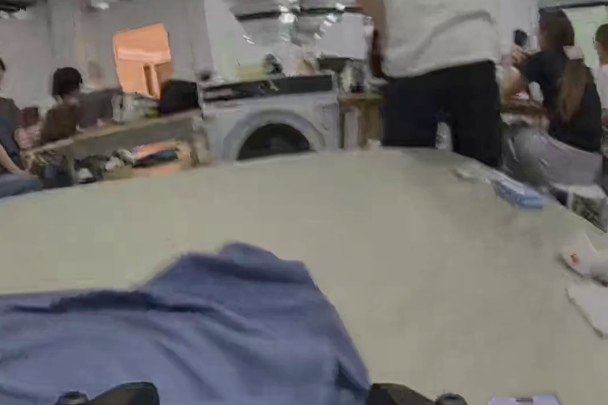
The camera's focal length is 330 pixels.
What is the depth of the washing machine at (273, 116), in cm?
144.1
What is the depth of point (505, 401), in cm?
19.8
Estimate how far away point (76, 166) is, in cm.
168.4
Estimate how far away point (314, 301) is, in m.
0.33
